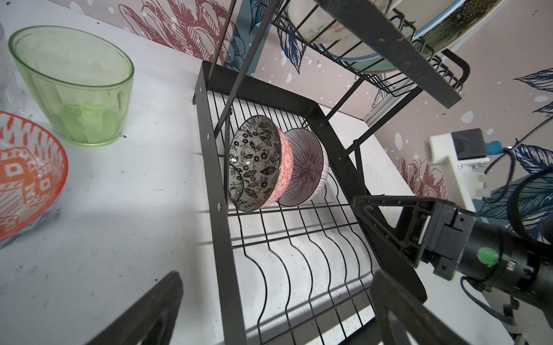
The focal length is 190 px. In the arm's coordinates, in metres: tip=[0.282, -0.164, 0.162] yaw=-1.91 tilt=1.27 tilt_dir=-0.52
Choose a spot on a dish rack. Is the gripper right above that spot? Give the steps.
Dish rack: at (302, 255)
Going straight down, the gripper lands at: (197, 324)
Error right in the picture ≈ 0.116 m
Error up in the picture ≈ 0.073 m
Picture right, in the arm's axes = (cos(yaw), sin(yaw)) = (cos(-1.91), sin(-1.91)) = (-0.333, -0.943)
Picture up, in the arm's axes = (-sin(yaw), cos(yaw)) = (0.943, -0.333)
Move = error right × picture right + error up × picture up = 0.116 × (-0.333, -0.943) + 0.073 × (0.943, -0.333) = (0.030, -0.134) m
Goal = tip + move = (0.282, -0.164) + (0.030, -0.134) = (0.312, -0.298) m
Distance to move = √(0.030² + (-0.134)²) = 0.137 m
Lined up (within 0.02 m)? 0.137 ≥ 0.02, so no
